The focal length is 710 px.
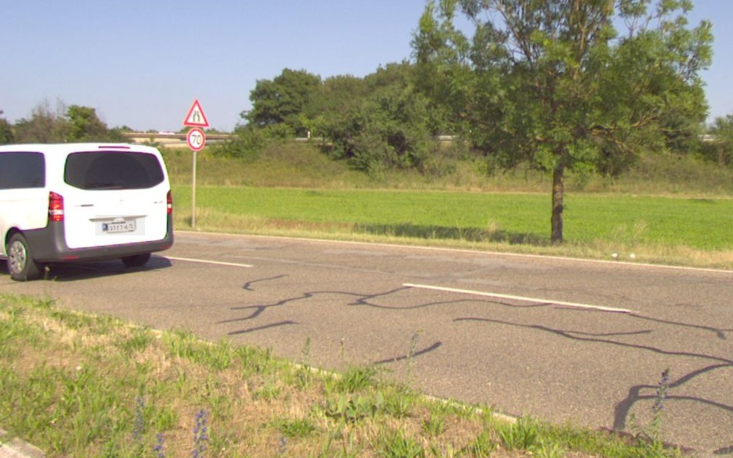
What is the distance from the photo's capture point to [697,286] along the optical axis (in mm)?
8353

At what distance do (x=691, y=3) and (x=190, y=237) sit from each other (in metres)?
10.2

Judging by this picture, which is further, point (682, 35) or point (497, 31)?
point (497, 31)

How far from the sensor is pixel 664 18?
1259cm

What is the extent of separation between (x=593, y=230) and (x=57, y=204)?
17.5 m

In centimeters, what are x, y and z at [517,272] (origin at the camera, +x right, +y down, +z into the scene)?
(209, 59, 978)

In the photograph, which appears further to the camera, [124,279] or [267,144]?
[267,144]

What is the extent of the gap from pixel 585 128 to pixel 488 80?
2.58 metres

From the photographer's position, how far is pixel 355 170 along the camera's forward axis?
59.3 metres

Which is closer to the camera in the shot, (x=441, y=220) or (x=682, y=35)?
(x=682, y=35)

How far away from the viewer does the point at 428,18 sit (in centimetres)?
1395

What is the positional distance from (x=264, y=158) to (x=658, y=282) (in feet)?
194

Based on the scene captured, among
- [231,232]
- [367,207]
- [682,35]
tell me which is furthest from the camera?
[367,207]

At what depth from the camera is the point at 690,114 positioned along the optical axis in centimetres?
1285

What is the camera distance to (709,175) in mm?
56351

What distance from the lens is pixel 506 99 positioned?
13.6m

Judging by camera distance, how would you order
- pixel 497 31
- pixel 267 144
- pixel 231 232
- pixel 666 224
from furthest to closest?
1. pixel 267 144
2. pixel 666 224
3. pixel 231 232
4. pixel 497 31

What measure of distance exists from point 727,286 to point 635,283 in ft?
3.48

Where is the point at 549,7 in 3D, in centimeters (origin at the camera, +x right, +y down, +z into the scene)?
(417, -489, 1551)

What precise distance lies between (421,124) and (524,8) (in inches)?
1772

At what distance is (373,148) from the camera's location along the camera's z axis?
5901cm

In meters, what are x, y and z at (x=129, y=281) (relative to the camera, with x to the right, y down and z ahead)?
(-3.14, 0.65, 9.88)

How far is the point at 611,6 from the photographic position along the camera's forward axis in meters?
12.6
